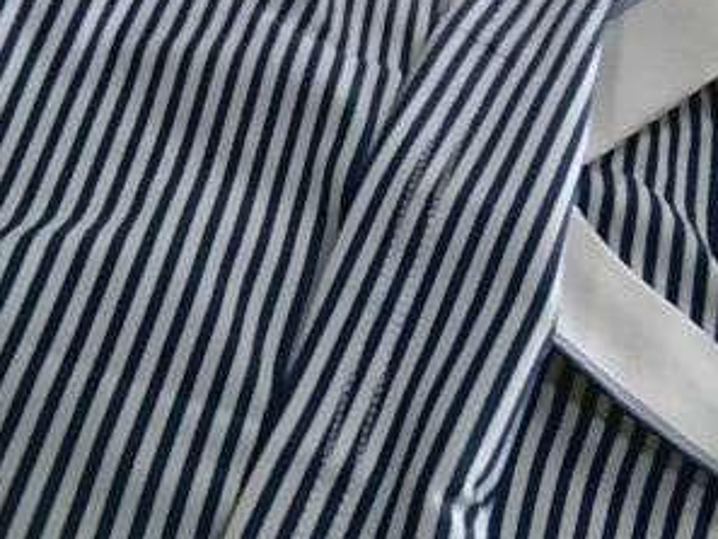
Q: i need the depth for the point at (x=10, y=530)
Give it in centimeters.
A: Approximately 20.2 cm.
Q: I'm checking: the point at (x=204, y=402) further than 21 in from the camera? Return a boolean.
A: False
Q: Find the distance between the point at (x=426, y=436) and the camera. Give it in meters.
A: Approximately 0.235 m.
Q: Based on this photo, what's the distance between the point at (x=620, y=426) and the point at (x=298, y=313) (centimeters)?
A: Approximately 7.7 cm.
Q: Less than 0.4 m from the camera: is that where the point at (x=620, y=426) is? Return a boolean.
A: True
